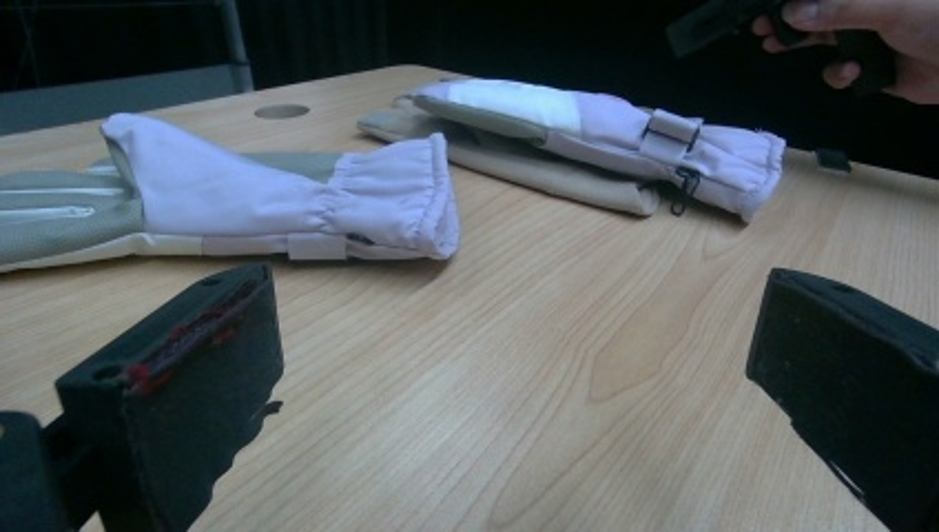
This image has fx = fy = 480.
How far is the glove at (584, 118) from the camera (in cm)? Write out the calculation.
Real size ≈ 20.5 cm
Edge pixels: (471, 80), (775, 183)
Size in pixels = sqrt((775 - 471)^2 + (183 - 80)^2) = 321 px
Depth = focal length * real size / size in pixels = 480 * 20.5 / 321 = 30.7 cm
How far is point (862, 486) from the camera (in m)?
0.068
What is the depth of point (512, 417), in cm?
16.3
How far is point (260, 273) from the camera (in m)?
0.080
